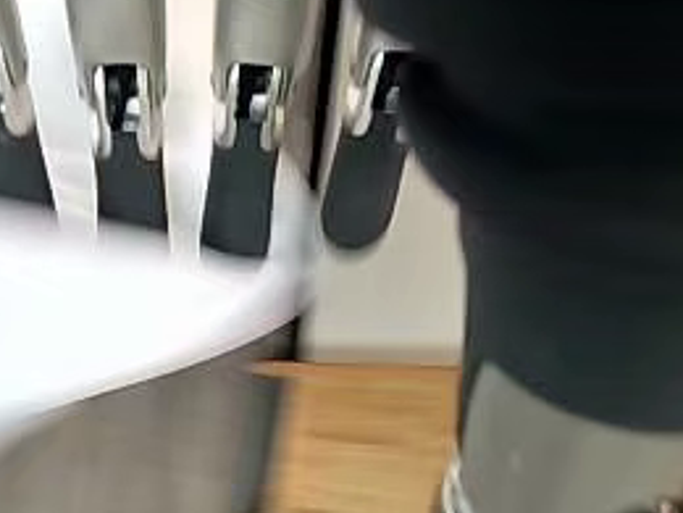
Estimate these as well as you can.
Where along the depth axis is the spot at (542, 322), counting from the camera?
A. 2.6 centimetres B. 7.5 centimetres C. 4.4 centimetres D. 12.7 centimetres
D. 12.7 centimetres
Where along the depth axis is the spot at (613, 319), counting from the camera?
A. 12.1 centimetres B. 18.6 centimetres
A. 12.1 centimetres
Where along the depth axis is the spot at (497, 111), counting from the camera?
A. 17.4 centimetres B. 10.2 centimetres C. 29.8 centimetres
B. 10.2 centimetres
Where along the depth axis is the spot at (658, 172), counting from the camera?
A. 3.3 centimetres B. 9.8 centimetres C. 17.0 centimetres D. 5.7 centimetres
B. 9.8 centimetres
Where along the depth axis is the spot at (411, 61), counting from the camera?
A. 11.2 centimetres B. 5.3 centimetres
A. 11.2 centimetres
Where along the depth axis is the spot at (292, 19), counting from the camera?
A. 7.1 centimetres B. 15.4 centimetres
B. 15.4 centimetres
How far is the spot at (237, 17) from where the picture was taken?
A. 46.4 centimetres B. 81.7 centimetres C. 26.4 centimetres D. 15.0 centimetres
D. 15.0 centimetres
